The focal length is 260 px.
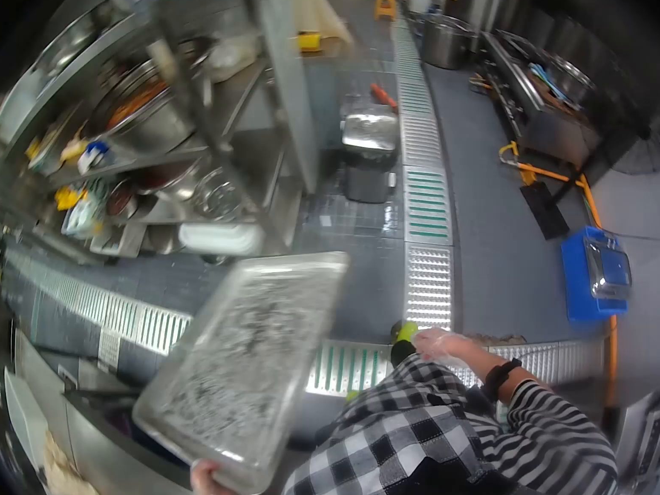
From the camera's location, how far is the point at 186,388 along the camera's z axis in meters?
0.460

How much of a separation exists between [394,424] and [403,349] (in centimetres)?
85.0

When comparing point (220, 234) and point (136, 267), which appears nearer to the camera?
point (220, 234)

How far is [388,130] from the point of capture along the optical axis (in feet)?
3.673

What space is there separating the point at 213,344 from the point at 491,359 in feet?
1.988

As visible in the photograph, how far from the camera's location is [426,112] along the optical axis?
164.7cm

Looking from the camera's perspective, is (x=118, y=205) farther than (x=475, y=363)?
Yes

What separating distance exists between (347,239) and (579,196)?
1.667 metres

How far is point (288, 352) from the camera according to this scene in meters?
0.498

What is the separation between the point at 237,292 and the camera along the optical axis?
0.718 metres

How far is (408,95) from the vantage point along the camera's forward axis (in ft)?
5.911

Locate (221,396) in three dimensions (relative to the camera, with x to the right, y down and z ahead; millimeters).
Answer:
(-224, 297, 435)

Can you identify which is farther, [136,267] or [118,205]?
[136,267]

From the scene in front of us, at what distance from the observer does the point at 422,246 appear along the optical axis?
140.9cm

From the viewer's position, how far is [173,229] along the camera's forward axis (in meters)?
1.475

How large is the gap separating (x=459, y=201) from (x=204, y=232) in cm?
144.9

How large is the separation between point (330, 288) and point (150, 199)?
108.7 centimetres

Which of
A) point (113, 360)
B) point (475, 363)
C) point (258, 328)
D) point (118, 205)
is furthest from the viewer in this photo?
point (113, 360)

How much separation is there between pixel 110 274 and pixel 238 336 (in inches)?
68.42

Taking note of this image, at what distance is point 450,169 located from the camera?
1557 mm

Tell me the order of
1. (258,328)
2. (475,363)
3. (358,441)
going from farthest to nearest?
(258,328) → (475,363) → (358,441)

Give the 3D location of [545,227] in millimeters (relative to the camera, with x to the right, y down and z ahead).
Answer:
(1367, -143, 1253)

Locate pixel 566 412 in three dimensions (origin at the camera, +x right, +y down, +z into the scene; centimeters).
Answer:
(22.6, 15.8, 13.3)
